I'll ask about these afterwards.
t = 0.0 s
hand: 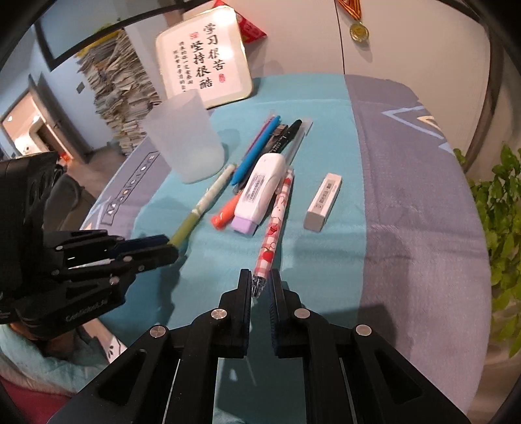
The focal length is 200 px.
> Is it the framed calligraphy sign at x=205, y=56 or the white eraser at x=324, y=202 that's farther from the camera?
The framed calligraphy sign.
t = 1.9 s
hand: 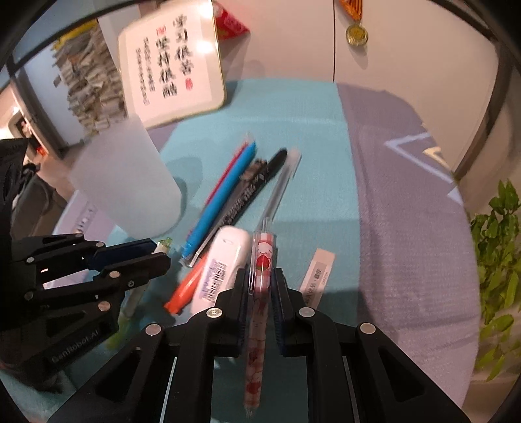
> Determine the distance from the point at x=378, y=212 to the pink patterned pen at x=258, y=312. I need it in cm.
13.3 cm.
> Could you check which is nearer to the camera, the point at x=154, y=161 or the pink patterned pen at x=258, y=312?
The pink patterned pen at x=258, y=312.
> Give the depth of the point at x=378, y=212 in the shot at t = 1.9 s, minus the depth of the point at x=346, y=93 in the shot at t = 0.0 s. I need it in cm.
-12.8 cm.
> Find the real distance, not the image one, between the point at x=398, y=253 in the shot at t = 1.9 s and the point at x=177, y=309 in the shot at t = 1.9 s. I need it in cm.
18.0 cm.
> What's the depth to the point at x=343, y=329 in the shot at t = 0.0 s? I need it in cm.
7.2 cm.
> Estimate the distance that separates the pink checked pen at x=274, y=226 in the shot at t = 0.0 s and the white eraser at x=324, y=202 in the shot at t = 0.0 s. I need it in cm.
4.9 cm.
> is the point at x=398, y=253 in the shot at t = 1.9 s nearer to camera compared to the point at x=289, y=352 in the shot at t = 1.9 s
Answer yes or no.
No.
